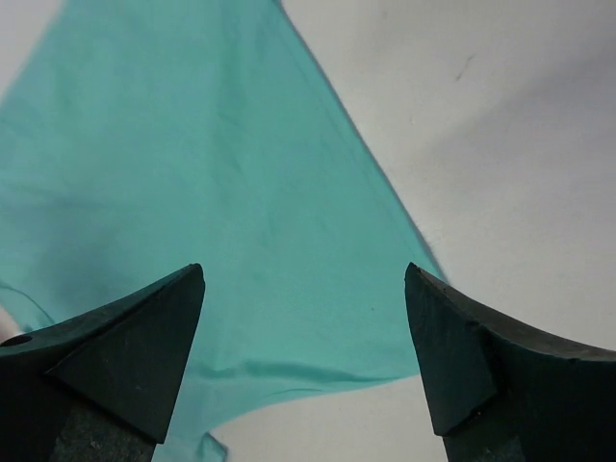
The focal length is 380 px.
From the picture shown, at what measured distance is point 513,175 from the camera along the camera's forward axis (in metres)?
0.266

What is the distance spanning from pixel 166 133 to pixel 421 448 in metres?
0.390

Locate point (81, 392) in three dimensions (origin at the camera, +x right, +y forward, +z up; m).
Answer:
(-0.047, 0.074, -0.032)

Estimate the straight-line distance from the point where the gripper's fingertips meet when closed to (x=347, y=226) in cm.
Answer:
17.5

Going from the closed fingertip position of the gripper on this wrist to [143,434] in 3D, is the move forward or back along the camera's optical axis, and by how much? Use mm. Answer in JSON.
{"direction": "back", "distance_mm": 48}

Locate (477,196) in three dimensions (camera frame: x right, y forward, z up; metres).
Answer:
(0.120, 0.278, 0.024)

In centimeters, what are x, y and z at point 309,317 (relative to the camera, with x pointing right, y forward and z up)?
(-0.6, 36.3, -8.4)

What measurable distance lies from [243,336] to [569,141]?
33.6 cm

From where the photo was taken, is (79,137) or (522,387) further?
(79,137)

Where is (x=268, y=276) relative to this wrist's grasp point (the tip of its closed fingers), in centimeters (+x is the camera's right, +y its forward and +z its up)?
(-4.1, 21.6, -2.7)

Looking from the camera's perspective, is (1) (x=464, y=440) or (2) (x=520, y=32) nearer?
(1) (x=464, y=440)

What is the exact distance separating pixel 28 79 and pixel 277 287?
34.1cm

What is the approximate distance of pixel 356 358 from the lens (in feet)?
1.181

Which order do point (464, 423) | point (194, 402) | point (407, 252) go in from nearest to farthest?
point (464, 423)
point (407, 252)
point (194, 402)

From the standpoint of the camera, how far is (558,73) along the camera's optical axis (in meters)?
0.239

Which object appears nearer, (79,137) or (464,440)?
(464,440)

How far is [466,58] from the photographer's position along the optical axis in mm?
253

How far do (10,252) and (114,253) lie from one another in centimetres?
19.3

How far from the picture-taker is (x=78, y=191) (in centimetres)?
41.7

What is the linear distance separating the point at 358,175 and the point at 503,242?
12.1 cm

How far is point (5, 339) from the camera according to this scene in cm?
57.6

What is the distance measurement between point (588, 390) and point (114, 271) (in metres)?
0.474

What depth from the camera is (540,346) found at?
0.236ft

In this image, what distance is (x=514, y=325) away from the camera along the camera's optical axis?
88mm

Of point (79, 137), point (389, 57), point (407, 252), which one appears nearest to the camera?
point (389, 57)

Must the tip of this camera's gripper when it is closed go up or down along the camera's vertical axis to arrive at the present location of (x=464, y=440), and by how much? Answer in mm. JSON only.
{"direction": "down", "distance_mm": 33}

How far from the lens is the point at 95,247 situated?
0.436 metres
